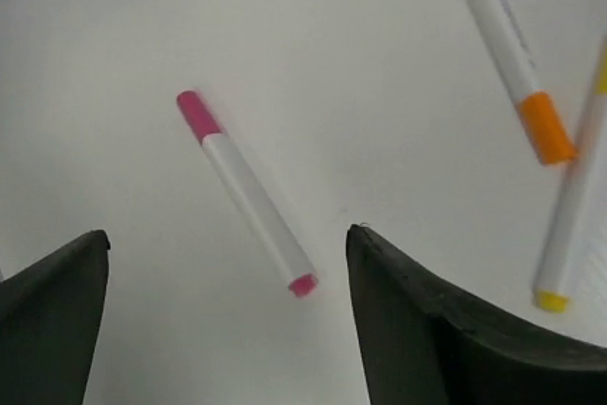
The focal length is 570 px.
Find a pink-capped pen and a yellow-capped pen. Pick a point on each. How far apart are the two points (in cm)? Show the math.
Pink-capped pen: at (233, 170), depth ≈ 28.3 cm
Yellow-capped pen: at (586, 174), depth ≈ 23.0 cm
Difference across the image ≈ 14.6 cm
Depth difference = 28.3 − 23.0 = 5.3 cm
Distance = √(difference across the image² + depth difference²) = √(14.6² + 5.3²) = 15.5 cm
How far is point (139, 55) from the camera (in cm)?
32.8
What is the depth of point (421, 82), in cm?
26.6
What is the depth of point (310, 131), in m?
0.280
